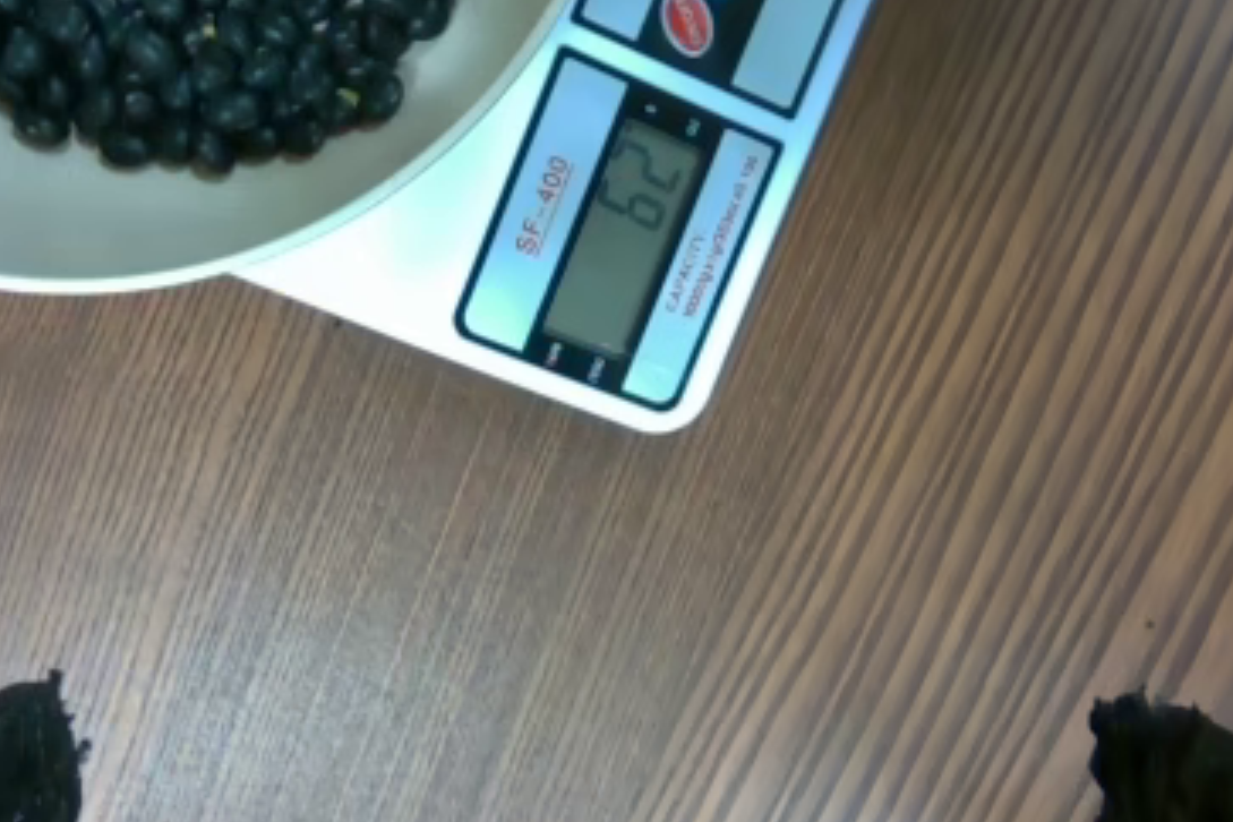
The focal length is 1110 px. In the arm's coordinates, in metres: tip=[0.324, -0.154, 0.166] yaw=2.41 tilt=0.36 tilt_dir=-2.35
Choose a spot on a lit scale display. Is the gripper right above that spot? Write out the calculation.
Lit scale display: at (647, 225)
Spot straight below the gripper: (598, 430)
Error right in the image ~ 0.010 m
Error up in the image ~ 0.050 m
Image right, in the arm's axes = (cos(yaw), sin(yaw)) = (cos(2.41), sin(2.41)) = (-0.744, 0.668)
Image up, in the arm's axes = (-sin(yaw), cos(yaw)) = (-0.668, -0.744)
Move = error right * image right + error up * image up = 0.010 * (-0.744, 0.668) + 0.050 * (-0.668, -0.744) = (-0.041, -0.031) m
New position = tip + move = (0.324, -0.154) + (-0.041, -0.031) = (0.283, -0.185) m
Distance to move = sqrt((-0.041)**2 + (-0.031)**2) = 0.051 m
Lined up (within 0.02 m)? 0.051 >= 0.02, so no
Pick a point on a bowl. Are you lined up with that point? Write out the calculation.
Bowl: at (39, 225)
Spot straight below the gripper: (598, 430)
Error right in the image ~ -0.097 m
Error up in the image ~ 0.048 m
Image right, in the arm's axes = (cos(yaw), sin(yaw)) = (cos(2.41), sin(2.41)) = (-0.744, 0.668)
Image up, in the arm's axes = (-sin(yaw), cos(yaw)) = (-0.668, -0.744)
Move = error right * image right + error up * image up = -0.097 * (-0.744, 0.668) + 0.048 * (-0.668, -0.744) = (0.040, -0.101) m
New position = tip + move = (0.324, -0.154) + (0.040, -0.101) = (0.364, -0.255) m
Distance to move = sqrt(0.040**2 + (-0.101)**2) = 0.109 m
Lined up (within 0.02 m)? 0.109 >= 0.02, so no
